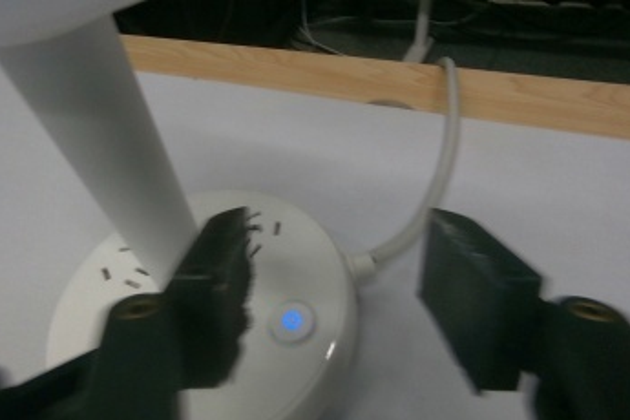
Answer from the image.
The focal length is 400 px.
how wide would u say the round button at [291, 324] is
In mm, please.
Roughly 16 mm.
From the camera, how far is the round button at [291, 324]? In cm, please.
Roughly 14.0 cm.
